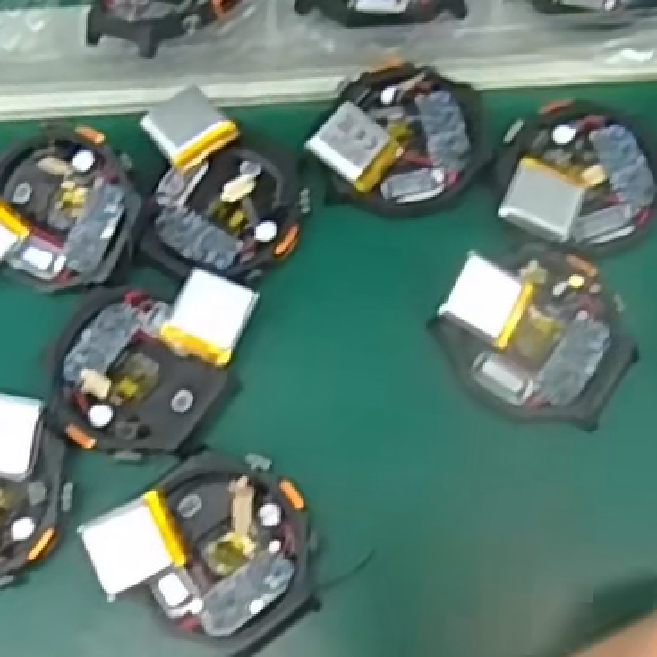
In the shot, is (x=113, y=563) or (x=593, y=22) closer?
(x=113, y=563)

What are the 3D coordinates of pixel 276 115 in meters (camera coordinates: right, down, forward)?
(-0.016, -0.066, 0.316)

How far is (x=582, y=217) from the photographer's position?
0.302 meters

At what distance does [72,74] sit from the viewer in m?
0.328

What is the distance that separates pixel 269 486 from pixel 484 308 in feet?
0.254

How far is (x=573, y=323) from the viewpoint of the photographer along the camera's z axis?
29.5 cm

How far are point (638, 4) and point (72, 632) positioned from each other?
0.821 ft

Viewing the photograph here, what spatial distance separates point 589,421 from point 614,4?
0.132 meters

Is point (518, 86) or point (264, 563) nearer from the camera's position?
point (264, 563)

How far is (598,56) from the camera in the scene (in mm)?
322

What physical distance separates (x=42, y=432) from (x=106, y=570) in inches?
1.72

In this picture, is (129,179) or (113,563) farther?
(129,179)

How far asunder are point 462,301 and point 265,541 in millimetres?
85

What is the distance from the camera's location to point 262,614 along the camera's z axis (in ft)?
0.900

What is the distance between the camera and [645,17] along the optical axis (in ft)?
1.045

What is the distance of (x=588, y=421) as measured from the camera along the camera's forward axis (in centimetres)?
28.8

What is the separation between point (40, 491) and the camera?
282mm

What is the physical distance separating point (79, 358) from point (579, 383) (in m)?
0.142

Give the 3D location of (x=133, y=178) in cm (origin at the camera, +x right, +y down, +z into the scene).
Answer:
(-5.8, -4.5, 30.3)

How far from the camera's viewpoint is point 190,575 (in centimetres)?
27.8

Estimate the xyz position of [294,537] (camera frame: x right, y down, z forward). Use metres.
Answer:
(-0.009, 0.056, 0.277)
